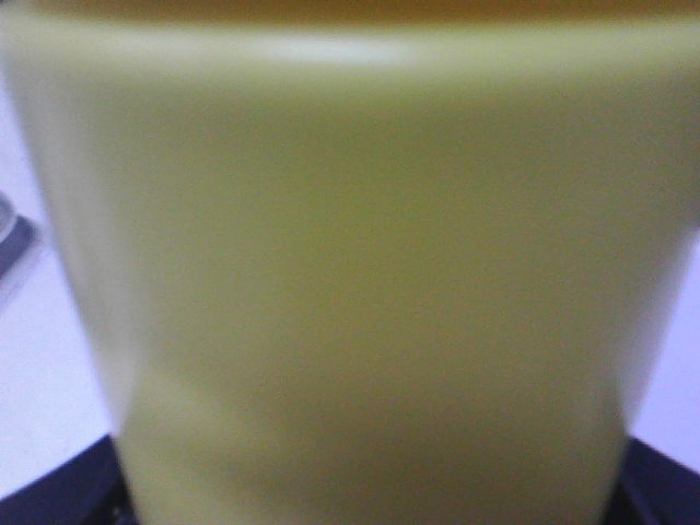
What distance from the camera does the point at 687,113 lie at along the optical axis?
181 millimetres

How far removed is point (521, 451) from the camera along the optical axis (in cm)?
7.9

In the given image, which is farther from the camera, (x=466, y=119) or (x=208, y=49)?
(x=208, y=49)

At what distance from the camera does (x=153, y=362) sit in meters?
0.162

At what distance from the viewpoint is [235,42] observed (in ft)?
0.521

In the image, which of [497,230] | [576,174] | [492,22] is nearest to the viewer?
[497,230]

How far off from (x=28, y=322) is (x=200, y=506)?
232 mm

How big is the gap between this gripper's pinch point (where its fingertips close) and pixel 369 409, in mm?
10

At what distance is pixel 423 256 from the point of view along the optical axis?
11.5cm

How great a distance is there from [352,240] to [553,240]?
7.8cm

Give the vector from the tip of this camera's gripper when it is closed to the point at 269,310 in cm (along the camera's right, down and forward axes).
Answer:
(-2.0, -1.9, 0.2)

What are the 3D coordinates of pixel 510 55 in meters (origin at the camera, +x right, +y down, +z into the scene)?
(0.053, -0.063, 0.175)

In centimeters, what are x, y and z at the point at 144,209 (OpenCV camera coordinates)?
(-6.7, -1.3, 18.0)

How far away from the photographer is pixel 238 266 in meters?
0.142

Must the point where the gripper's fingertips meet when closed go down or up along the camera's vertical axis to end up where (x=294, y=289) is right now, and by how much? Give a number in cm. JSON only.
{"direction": "up", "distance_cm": 2.5}

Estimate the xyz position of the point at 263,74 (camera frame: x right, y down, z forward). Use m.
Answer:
(-0.021, -0.044, 0.135)

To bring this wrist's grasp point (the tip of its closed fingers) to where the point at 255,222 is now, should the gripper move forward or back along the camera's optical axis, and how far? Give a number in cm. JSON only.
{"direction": "forward", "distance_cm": 2.1}

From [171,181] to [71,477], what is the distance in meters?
0.106

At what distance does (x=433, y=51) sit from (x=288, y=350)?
11.5 cm

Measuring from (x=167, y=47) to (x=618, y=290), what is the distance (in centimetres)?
18.6

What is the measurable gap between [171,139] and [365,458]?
9.9 cm

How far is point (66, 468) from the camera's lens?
77mm

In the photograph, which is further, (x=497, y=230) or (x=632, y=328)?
(x=632, y=328)

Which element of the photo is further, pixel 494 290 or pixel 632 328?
pixel 632 328

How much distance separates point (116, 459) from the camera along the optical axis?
0.075m

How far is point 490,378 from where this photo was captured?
0.445 ft

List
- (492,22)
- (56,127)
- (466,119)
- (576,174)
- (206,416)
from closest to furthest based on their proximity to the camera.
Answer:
1. (206,416)
2. (466,119)
3. (576,174)
4. (492,22)
5. (56,127)
